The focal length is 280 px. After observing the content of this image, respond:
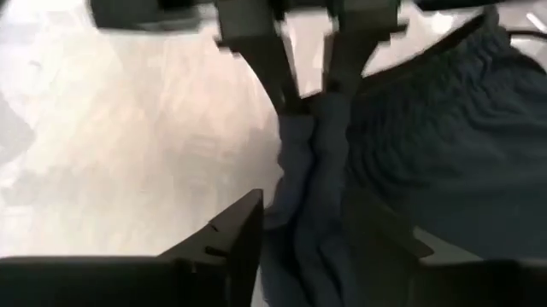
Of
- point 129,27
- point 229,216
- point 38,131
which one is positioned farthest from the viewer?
point 38,131

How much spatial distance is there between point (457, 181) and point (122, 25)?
0.683ft

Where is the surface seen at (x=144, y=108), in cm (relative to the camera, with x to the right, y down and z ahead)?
(-9.4, -3.3, 19.9)

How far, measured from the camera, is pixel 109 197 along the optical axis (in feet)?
0.530

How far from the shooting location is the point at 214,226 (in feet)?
0.246

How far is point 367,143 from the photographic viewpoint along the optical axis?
0.604 ft

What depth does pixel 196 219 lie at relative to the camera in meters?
0.160

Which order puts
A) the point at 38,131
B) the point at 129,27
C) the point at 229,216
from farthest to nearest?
the point at 38,131, the point at 129,27, the point at 229,216

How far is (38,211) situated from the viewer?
6.01 inches

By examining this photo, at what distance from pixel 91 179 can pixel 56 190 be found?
0.019m

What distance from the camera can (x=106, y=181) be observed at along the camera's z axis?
0.166 meters

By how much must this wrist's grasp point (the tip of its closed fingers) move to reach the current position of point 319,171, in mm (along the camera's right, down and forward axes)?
(12, -10, 30)

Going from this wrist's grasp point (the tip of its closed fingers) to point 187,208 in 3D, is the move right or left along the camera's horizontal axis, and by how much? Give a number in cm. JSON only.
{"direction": "left", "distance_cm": 6.2}

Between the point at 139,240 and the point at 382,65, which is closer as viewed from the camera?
the point at 139,240

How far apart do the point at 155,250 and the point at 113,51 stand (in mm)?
173

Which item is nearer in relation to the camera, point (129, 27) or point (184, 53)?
point (129, 27)

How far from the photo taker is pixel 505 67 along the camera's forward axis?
0.735ft

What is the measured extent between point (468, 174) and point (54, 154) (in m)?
0.267

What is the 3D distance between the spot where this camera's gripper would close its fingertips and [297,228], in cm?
3.7

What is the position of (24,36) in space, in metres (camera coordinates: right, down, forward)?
(-0.208, -0.099, 0.228)

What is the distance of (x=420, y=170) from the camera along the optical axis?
181 mm

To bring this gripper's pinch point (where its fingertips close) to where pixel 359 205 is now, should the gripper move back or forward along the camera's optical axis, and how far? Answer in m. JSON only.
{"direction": "back", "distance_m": 0.024}

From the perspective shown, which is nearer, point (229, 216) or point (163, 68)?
point (229, 216)

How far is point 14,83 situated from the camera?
0.199 m

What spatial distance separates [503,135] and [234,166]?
0.194 m

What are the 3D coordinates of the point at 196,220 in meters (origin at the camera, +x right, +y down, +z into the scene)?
(-0.045, 0.038, 0.160)

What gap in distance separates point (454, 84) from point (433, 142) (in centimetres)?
5.8
